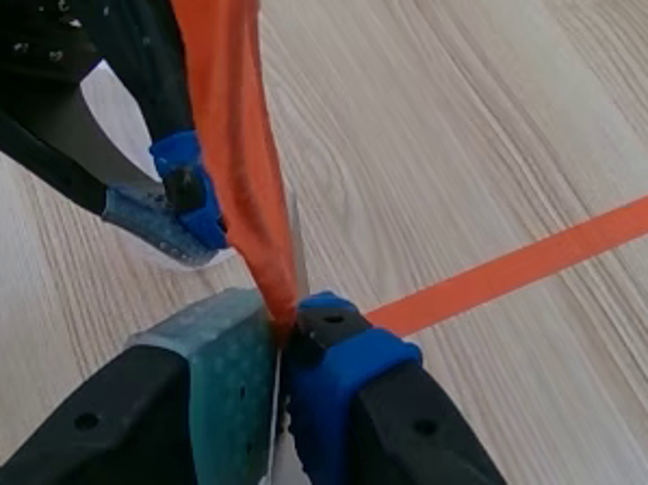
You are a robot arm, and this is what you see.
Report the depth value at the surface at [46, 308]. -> 0.46 metres
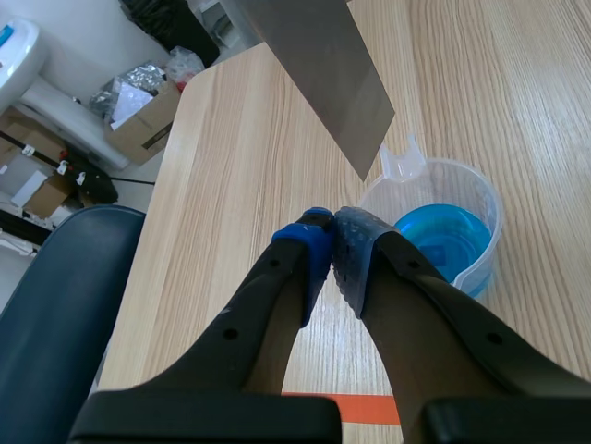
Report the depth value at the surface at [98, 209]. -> 0.52 metres
